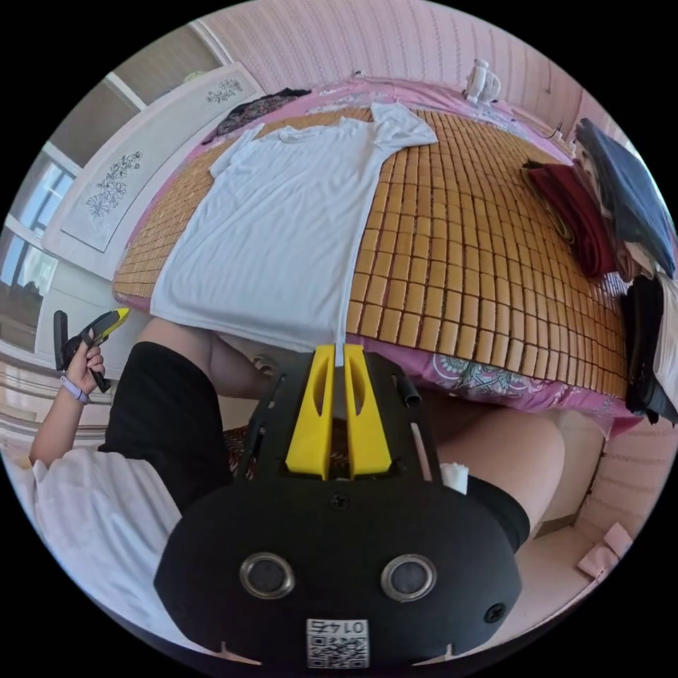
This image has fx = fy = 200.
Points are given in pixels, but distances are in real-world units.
For the log: distance between point x=248, y=316 and point x=450, y=363?
About 10.2 in
Along the viewing direction, how far away is point x=450, y=363?
About 7.9 in
Which one is closer up, point x=246, y=216 or point x=320, y=258?
Point x=320, y=258
Between point x=462, y=200 and point x=246, y=216, how far is it?
About 14.1 in
Which is the closer of the two, point x=248, y=316 or point x=496, y=380?
Point x=496, y=380
